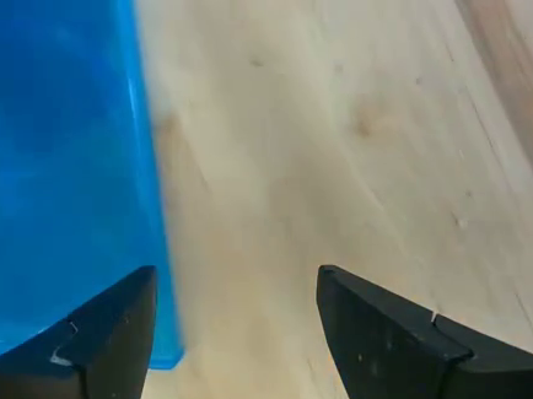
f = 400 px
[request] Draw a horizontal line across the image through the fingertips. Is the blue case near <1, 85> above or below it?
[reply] Above
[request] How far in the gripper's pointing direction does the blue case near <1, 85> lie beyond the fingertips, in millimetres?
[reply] 69 mm
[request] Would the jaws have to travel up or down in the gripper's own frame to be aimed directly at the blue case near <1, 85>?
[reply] Up
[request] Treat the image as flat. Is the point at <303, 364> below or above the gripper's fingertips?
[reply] Below
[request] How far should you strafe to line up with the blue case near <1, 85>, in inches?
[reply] Left by 3.6 in
